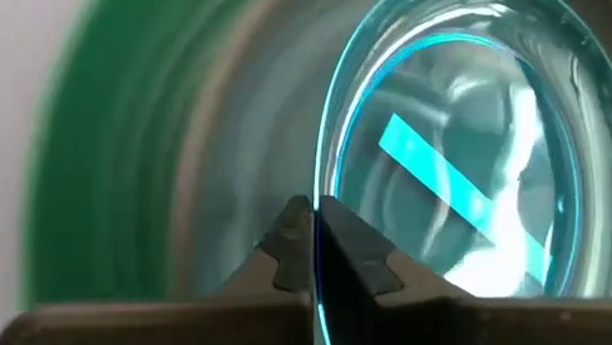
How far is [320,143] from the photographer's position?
0.445 ft

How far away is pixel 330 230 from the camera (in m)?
0.09

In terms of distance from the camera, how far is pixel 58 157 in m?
0.12

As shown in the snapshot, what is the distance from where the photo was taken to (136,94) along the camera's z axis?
0.12 m

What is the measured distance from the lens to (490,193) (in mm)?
166

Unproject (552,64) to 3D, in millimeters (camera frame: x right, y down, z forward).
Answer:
(101, -45, 173)

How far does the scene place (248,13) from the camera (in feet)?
0.43

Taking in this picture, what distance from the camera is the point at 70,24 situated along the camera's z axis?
0.401 ft

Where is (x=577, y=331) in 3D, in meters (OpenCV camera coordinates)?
(0.024, 0.014, 0.038)

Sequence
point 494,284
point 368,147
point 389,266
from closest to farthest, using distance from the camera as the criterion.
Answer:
point 389,266 → point 368,147 → point 494,284

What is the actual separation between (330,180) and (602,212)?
0.13m

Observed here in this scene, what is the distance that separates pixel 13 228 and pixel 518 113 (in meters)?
0.19

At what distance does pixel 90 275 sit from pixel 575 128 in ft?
0.64

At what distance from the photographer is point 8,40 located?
4.64 inches

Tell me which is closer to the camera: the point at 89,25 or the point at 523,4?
the point at 89,25

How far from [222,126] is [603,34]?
0.16 meters

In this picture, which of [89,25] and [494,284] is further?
[494,284]

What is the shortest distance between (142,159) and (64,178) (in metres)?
0.02

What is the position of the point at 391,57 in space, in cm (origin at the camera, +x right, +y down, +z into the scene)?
(3.0, -4.1, 14.5)

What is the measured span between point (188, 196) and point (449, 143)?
98 mm

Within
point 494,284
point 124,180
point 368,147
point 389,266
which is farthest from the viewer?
point 494,284

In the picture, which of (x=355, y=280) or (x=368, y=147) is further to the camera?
(x=368, y=147)

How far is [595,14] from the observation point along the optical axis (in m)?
0.17
